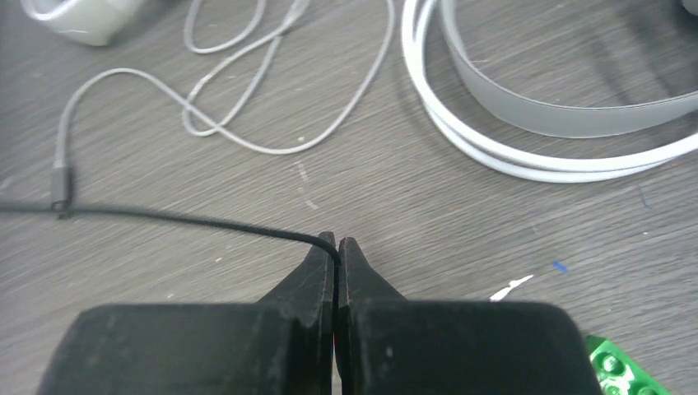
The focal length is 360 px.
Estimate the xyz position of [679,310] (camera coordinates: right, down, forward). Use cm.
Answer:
(16.1, 5.2, 16.9)

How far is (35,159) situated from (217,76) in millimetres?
204

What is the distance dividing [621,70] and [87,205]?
1.316 ft

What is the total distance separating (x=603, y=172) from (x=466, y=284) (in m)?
0.088

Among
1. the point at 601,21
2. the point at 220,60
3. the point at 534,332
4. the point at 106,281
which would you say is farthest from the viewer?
the point at 220,60

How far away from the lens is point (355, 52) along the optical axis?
26.3 centimetres

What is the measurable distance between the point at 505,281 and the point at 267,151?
6.99 inches

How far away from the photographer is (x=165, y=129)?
29.8 centimetres

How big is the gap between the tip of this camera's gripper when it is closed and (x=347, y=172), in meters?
0.097

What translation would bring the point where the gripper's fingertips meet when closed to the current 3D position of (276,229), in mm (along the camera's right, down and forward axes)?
(-43, 0, 92)

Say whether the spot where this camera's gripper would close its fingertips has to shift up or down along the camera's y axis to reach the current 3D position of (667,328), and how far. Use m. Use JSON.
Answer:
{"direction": "down", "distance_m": 0.043}

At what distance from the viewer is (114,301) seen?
0.266m

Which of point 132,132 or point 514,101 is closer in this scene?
point 514,101

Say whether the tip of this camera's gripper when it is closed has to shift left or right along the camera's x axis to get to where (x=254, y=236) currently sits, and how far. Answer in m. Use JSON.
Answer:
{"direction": "left", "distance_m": 0.059}

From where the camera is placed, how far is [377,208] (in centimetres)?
22.6

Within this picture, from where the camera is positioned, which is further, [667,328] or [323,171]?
[323,171]

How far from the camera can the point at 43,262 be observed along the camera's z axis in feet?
0.978

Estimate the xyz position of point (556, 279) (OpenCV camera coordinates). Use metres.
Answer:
(0.112, 0.041, 0.188)

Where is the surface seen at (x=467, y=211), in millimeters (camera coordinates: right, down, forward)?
(72, 6, 210)

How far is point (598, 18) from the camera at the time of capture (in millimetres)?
217

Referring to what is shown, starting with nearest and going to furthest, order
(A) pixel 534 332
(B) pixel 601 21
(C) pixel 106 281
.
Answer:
1. (A) pixel 534 332
2. (B) pixel 601 21
3. (C) pixel 106 281

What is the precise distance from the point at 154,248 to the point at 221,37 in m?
0.186

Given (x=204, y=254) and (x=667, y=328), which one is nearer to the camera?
(x=667, y=328)

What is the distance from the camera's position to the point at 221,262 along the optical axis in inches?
9.78

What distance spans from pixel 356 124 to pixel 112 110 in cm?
23.7

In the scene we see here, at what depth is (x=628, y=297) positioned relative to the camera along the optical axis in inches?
6.95

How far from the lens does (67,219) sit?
303mm
